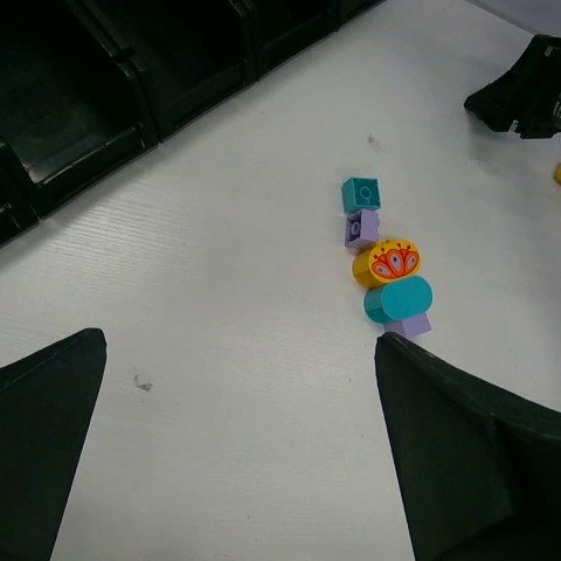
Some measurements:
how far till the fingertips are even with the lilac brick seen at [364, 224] Still 25.0 centimetres.
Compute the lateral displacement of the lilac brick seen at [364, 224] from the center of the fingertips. Approximately 11.2 centimetres right.
